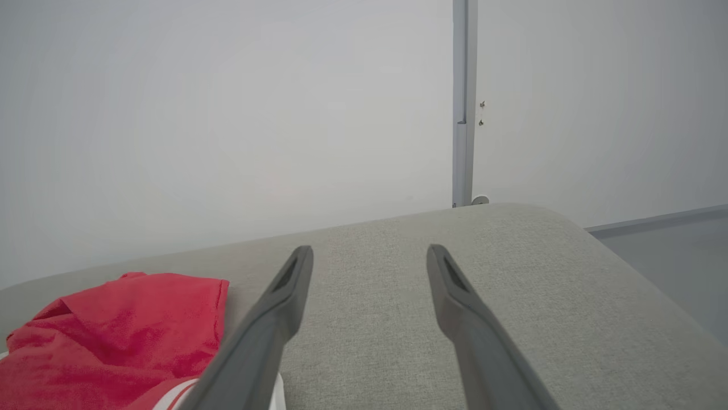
- Distance of the spot at pixel column 56, row 200 from the lens?
- The depth is 57.1 centimeters.
- Of the spot at pixel column 435, row 45 and the spot at pixel column 559, row 259, which one is farther from the camera?
- That's the spot at pixel column 435, row 45.
- Tell me which of the spot at pixel column 405, row 228 and the spot at pixel column 511, row 292 sits nearer to the lens.
- The spot at pixel column 511, row 292 is closest.
